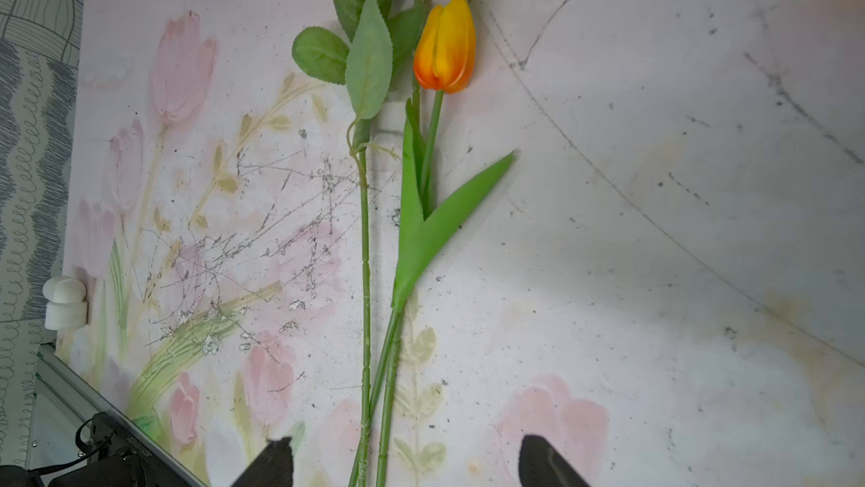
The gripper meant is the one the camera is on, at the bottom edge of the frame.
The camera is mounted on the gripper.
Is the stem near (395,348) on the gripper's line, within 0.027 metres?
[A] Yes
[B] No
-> [B] No
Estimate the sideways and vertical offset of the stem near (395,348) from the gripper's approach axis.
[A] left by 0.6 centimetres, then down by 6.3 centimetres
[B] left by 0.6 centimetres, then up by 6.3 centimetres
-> [A] left by 0.6 centimetres, then down by 6.3 centimetres
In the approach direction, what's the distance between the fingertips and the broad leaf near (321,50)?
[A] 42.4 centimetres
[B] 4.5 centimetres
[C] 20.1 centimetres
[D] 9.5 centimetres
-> [C] 20.1 centimetres
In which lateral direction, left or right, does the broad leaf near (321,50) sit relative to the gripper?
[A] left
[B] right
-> [A] left
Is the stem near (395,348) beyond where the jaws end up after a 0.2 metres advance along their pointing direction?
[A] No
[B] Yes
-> [A] No
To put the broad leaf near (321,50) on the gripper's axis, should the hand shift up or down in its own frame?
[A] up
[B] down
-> [A] up
